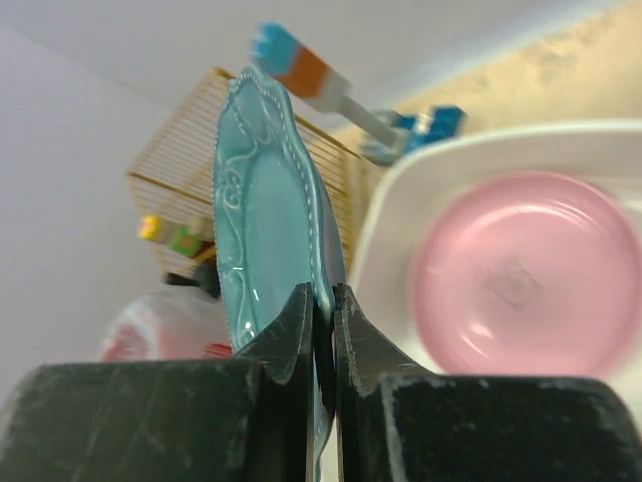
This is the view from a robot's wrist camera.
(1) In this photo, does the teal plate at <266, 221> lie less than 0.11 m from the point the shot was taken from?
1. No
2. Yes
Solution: 1
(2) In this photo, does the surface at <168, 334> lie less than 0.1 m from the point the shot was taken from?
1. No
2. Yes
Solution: 1
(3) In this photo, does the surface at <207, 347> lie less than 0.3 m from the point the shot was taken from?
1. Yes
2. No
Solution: 2
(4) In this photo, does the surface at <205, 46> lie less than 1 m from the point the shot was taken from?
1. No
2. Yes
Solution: 2
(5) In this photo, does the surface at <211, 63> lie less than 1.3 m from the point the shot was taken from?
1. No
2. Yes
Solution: 2
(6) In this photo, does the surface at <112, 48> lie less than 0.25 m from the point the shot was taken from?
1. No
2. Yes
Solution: 1
